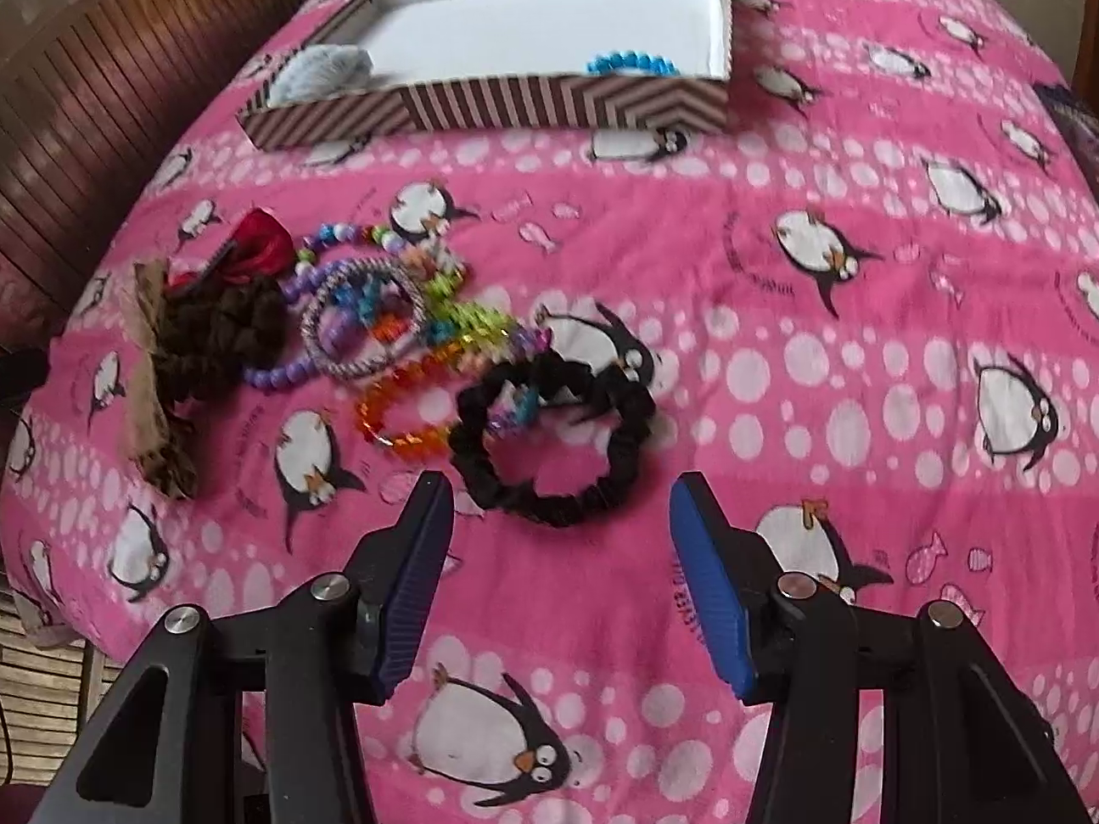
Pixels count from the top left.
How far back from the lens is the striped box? 25.1cm
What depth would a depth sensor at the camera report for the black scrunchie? 17.6cm
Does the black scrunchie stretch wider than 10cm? nope
